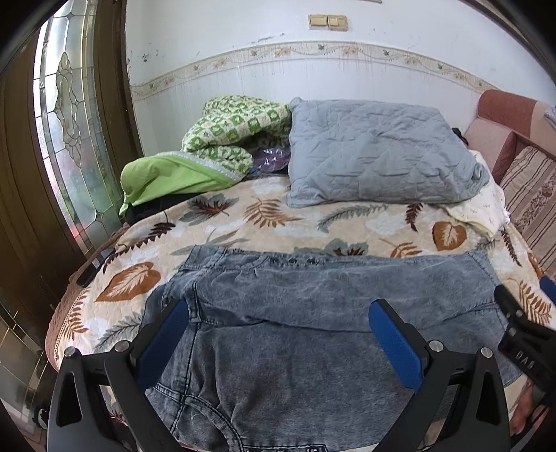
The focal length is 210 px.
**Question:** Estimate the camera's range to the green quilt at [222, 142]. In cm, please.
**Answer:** About 61 cm.

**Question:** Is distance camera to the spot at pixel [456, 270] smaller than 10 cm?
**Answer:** no

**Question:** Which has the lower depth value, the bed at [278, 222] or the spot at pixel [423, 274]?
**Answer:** the spot at pixel [423, 274]

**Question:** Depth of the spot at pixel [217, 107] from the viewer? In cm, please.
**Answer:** Roughly 74 cm.

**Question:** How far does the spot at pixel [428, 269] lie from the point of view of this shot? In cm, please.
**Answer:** It's roughly 31 cm from the lens.

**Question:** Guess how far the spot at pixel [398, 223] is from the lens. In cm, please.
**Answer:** Around 47 cm.

